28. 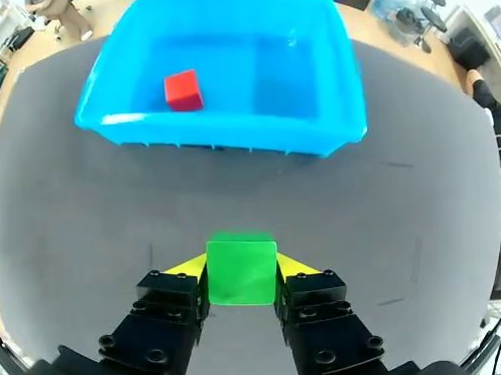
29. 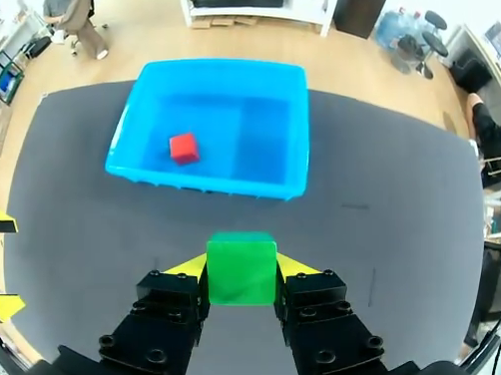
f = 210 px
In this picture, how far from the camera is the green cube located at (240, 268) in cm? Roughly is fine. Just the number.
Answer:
9
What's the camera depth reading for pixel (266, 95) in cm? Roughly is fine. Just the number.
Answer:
29
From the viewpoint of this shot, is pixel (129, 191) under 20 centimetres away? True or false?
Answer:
False
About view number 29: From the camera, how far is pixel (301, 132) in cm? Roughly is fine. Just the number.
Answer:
22
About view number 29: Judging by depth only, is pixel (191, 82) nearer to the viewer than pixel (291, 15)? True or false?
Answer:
True
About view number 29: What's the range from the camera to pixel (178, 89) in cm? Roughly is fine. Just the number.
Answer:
29
